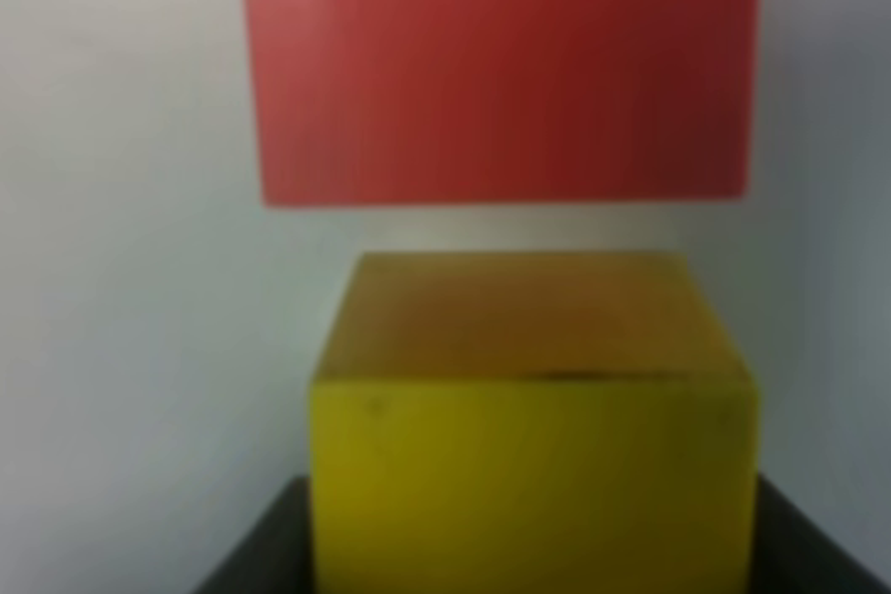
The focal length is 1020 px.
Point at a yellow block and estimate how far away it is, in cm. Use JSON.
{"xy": [533, 421], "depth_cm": 9.5}
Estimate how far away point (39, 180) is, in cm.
11.3
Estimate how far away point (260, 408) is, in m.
0.12
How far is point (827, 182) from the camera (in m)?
0.12
